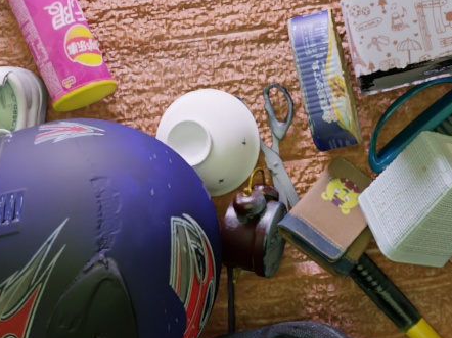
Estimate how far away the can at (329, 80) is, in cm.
99.7
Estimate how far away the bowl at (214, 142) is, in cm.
100.0
